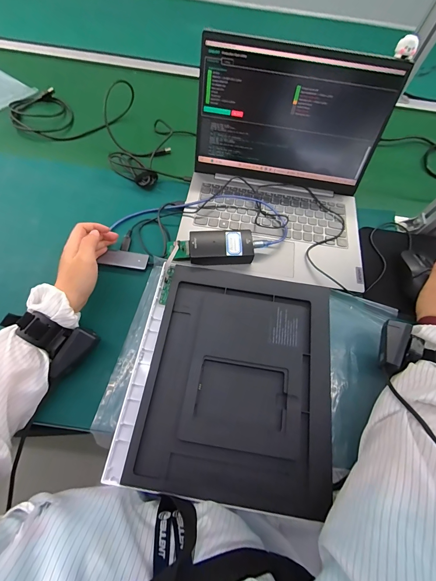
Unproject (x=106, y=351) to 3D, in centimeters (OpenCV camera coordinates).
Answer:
(-16.5, 8.9, 39.4)

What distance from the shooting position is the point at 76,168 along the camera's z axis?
51.0 cm

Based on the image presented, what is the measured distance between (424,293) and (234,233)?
1.033 ft

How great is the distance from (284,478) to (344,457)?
0.293ft

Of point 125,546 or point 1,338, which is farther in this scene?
point 1,338

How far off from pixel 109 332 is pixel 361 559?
0.368 m

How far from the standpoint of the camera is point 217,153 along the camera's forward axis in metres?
0.517

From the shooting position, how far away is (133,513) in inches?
10.60

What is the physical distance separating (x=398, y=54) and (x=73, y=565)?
70.2 centimetres

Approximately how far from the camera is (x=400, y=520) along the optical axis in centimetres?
21.2

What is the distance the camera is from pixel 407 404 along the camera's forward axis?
30.0 centimetres

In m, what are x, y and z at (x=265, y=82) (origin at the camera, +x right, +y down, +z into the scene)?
(0.077, -0.341, 0.438)

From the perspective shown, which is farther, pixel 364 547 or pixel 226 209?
pixel 226 209

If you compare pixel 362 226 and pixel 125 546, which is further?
pixel 362 226

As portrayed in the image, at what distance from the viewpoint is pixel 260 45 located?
1.339ft

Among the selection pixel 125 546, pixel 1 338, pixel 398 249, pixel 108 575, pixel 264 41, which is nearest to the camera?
pixel 108 575

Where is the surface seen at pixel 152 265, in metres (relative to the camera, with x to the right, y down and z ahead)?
(-0.111, -0.042, 0.450)

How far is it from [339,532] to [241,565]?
10.7 cm

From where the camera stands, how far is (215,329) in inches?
15.58

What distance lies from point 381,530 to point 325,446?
12.3cm

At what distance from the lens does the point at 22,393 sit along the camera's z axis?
12.70 inches

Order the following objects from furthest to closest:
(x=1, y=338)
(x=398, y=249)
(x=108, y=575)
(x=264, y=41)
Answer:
(x=398, y=249), (x=264, y=41), (x=1, y=338), (x=108, y=575)

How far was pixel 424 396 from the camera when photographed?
29.4cm
